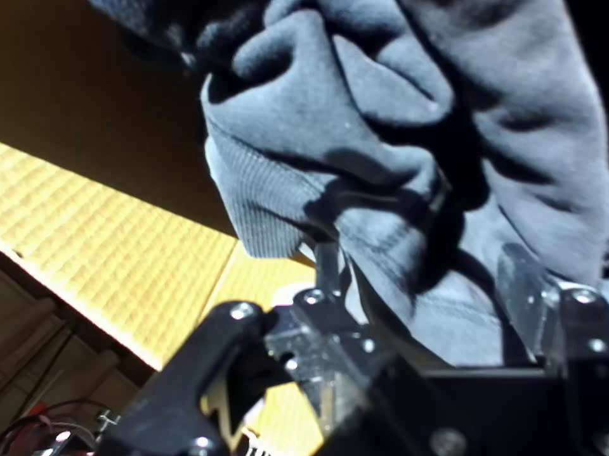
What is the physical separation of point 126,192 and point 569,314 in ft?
0.706

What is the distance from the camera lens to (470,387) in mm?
92

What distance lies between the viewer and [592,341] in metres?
0.095

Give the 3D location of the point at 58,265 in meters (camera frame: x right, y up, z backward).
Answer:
(-0.104, -0.016, -0.205)

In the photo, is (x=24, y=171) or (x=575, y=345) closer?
(x=575, y=345)

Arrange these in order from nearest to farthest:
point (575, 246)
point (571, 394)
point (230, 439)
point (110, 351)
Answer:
point (571, 394) → point (230, 439) → point (575, 246) → point (110, 351)

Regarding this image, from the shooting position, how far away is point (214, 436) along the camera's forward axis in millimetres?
84

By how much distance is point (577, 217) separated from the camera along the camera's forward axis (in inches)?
5.25

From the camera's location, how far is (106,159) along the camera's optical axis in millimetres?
244

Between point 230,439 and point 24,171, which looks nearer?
point 230,439

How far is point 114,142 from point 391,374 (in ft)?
0.674

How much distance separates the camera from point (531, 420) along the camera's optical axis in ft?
0.270

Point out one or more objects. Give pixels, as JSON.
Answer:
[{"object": "ribbed cuff", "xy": [265, 221]}]

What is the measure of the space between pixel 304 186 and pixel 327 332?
59 millimetres

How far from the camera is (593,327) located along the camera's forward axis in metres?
0.103

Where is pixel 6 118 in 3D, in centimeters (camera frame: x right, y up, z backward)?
(-13.1, 4.8, -21.6)

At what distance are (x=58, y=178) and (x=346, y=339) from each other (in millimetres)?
183

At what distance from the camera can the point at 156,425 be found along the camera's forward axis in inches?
3.30
